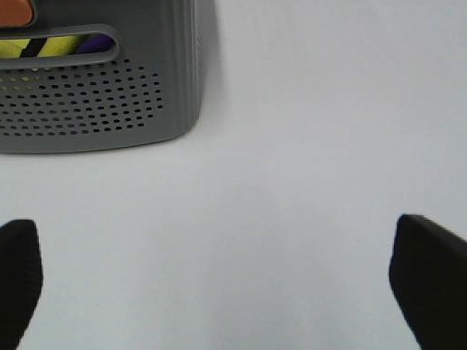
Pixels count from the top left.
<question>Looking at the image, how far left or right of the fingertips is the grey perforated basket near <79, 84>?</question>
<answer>102 mm left</answer>
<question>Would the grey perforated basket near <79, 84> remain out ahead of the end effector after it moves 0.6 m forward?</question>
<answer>no</answer>
